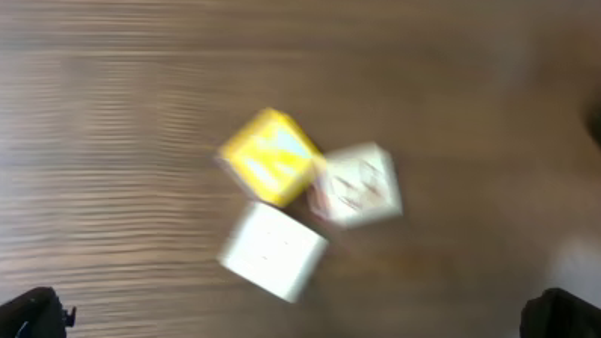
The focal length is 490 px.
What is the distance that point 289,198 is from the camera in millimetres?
233

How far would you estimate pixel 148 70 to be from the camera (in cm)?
22.4

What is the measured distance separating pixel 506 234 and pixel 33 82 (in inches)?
9.57

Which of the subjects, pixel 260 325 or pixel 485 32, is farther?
pixel 485 32

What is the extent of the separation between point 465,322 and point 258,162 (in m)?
0.14

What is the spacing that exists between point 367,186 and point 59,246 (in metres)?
0.14

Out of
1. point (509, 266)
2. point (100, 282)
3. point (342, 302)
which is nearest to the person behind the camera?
point (100, 282)

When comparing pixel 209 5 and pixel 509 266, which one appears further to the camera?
pixel 509 266

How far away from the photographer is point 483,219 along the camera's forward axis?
0.26 m

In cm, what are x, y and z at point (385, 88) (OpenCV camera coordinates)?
(4.4, -4.2, 25.1)

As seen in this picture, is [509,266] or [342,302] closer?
[342,302]

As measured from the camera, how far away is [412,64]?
0.26 metres

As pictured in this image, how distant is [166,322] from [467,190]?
161 millimetres

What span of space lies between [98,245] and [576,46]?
0.28 meters

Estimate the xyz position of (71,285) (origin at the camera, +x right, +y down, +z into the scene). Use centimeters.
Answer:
(-9.7, 5.0, 21.1)

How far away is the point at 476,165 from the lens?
260 mm

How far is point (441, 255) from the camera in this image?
252 millimetres

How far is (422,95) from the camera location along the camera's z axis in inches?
10.04

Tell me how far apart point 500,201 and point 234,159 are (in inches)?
5.85

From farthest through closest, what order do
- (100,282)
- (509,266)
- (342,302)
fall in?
(509,266) → (342,302) → (100,282)

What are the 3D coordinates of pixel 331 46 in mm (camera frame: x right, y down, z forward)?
(16, -62, 245)

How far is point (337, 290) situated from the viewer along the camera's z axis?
238mm

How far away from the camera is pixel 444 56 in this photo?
0.26 m
